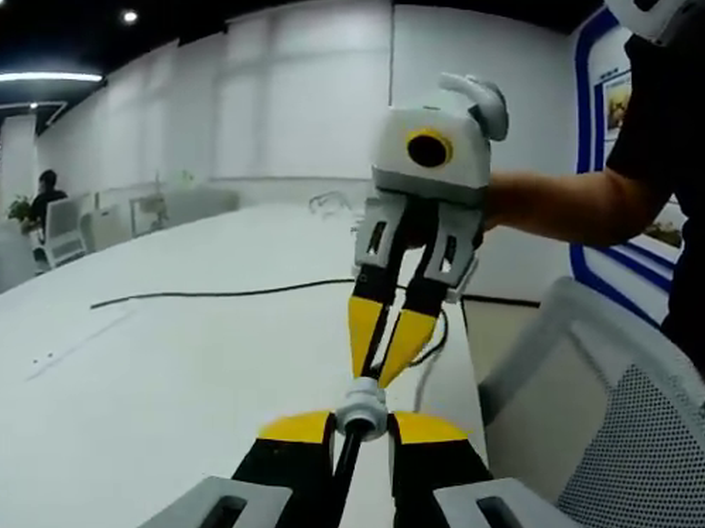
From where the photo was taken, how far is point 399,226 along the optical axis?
0.20 m

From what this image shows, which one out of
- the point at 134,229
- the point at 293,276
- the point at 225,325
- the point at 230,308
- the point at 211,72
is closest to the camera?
the point at 225,325

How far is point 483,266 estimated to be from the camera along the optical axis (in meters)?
2.29

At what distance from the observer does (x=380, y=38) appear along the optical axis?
2.06m

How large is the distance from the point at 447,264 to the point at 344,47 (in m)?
2.77

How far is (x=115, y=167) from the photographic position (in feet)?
9.83

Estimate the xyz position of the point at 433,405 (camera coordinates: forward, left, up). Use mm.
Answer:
(292, -88, -155)

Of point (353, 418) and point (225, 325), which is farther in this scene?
point (225, 325)

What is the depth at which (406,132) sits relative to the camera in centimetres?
15.8

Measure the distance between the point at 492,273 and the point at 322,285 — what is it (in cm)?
207.3

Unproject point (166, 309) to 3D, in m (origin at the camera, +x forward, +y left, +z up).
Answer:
(0.465, 0.342, -0.080)

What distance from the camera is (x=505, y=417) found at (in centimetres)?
26.8

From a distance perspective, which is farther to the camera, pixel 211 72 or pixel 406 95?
pixel 211 72

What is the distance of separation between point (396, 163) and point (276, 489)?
0.17 meters

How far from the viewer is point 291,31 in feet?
7.15

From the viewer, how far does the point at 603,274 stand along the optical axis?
4.544ft

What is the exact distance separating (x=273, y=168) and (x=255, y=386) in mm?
2574

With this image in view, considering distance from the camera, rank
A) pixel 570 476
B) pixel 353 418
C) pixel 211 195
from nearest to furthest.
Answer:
pixel 353 418 → pixel 570 476 → pixel 211 195

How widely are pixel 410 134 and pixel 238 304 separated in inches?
17.88

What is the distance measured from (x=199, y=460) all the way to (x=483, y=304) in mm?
2545

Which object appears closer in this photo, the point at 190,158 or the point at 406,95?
the point at 406,95

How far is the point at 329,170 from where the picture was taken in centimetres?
248.9

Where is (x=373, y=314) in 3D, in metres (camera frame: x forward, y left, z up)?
(0.173, -0.012, -0.029)
